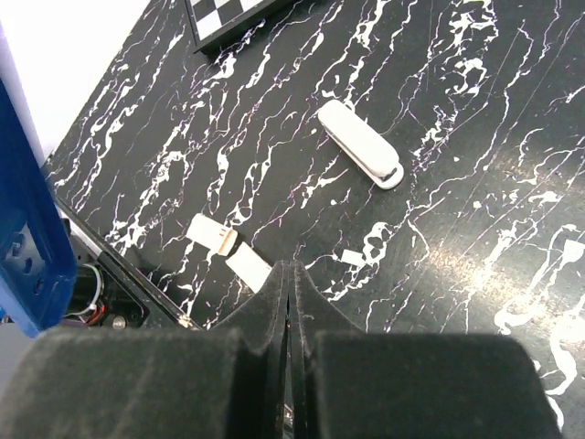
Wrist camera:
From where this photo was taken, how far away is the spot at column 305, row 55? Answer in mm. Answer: 441 millimeters.
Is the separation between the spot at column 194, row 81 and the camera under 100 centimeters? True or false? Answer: True.
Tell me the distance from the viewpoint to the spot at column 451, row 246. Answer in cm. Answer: 32 centimeters.
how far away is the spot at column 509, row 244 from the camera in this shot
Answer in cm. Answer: 31 centimeters.
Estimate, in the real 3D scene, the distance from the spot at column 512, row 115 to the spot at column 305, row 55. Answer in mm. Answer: 244 millimeters.
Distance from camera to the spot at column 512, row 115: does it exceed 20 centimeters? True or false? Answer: True.
